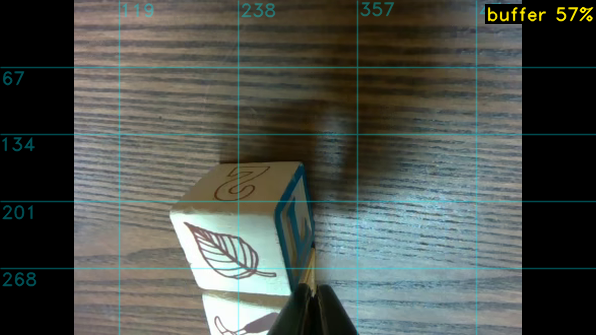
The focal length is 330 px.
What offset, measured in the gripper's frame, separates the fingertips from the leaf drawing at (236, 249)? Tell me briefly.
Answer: 2.0 cm left, 1.8 cm up and 0.0 cm forward.
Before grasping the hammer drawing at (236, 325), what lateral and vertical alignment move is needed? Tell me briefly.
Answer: Move 2.4 cm left and 1.4 cm down.
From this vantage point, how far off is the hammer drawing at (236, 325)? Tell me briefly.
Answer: Roughly 10.4 cm.
